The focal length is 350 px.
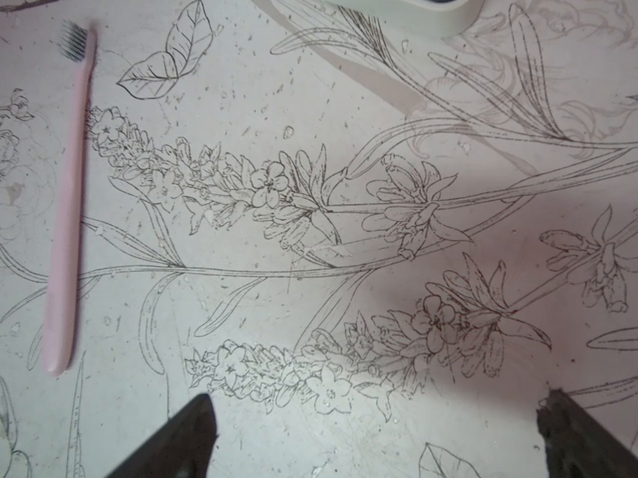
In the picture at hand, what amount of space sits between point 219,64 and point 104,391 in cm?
17.4

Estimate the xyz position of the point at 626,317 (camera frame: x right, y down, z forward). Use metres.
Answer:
(0.122, 0.029, 0.121)

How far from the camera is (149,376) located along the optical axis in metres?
0.201

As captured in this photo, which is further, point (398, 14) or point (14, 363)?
point (14, 363)

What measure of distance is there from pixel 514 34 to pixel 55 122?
262 mm

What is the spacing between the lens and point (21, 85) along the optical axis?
247 millimetres

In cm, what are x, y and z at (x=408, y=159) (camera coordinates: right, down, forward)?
(4.2, -3.5, 15.5)

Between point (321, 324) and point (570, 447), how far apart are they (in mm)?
108

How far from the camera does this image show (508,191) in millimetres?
139

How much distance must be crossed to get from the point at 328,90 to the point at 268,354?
0.406 ft

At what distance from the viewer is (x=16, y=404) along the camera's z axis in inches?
9.14

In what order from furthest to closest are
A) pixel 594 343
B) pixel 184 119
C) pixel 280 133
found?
pixel 184 119
pixel 280 133
pixel 594 343

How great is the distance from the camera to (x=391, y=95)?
0.159m

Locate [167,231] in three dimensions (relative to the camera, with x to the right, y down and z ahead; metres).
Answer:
(-0.078, -0.005, 0.201)

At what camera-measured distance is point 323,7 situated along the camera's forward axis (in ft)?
0.573

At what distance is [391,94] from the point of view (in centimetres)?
15.9

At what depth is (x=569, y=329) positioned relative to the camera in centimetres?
12.8

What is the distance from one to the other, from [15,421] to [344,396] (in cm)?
19.3

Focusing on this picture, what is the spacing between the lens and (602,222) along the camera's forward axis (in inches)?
4.91

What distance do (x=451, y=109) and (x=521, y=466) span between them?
14.4 cm

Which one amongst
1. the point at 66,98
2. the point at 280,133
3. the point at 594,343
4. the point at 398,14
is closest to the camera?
the point at 594,343

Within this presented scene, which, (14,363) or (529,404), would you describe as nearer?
(529,404)

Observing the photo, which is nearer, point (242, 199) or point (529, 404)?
point (529, 404)
